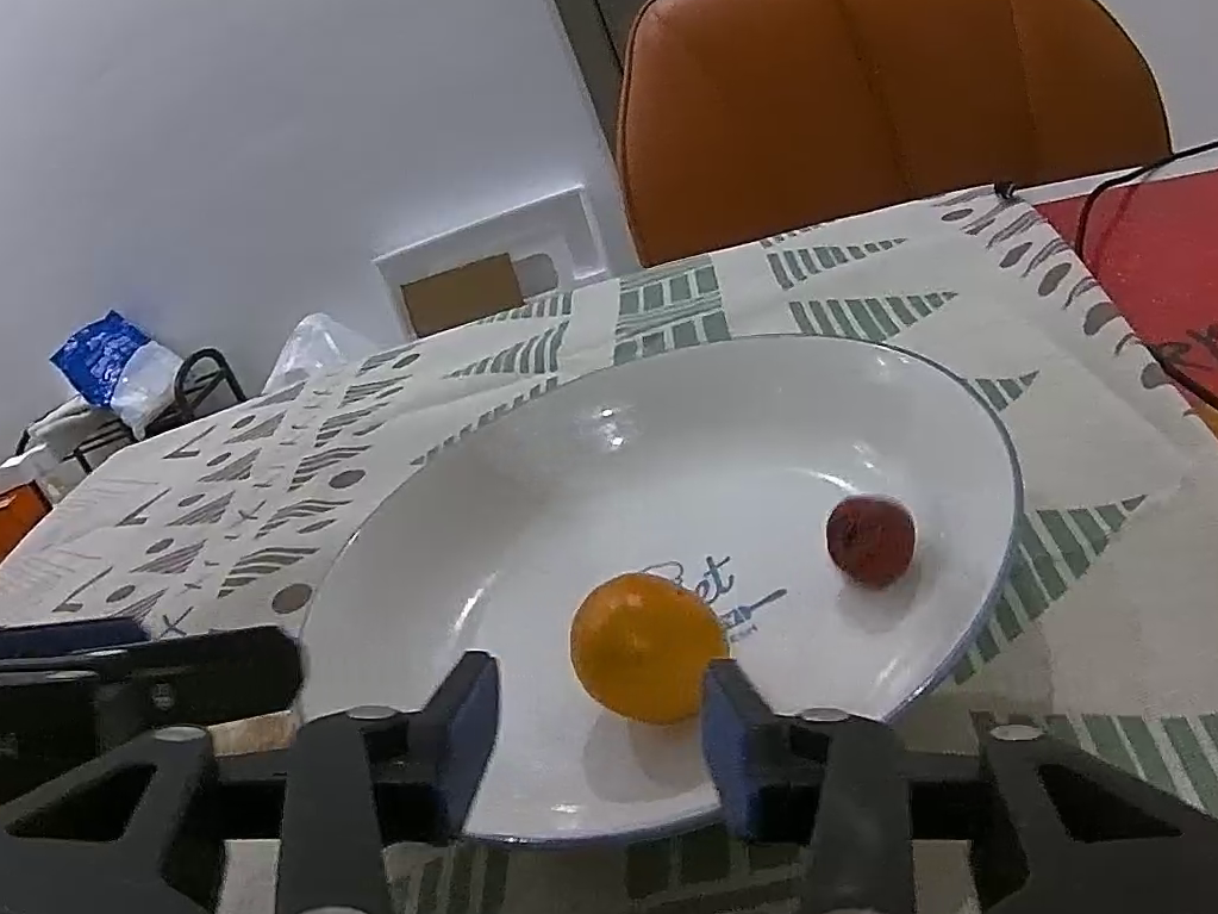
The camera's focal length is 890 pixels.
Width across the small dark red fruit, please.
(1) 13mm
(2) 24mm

2

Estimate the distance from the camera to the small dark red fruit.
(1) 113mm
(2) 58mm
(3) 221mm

3

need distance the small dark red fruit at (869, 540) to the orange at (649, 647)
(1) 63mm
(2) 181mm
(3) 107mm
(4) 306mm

1

